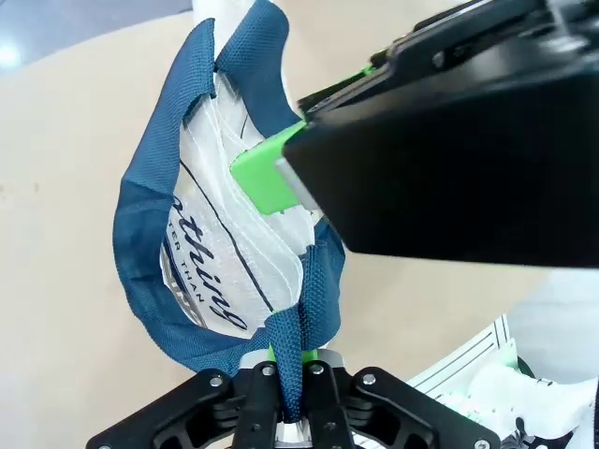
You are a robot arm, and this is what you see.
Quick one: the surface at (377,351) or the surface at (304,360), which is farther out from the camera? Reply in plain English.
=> The surface at (377,351), I'd say.
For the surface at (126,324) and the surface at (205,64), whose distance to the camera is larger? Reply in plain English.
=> Probably the surface at (126,324).
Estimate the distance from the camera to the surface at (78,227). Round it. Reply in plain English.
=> Close to 12in.
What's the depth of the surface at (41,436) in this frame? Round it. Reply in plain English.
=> Roughly 10in.
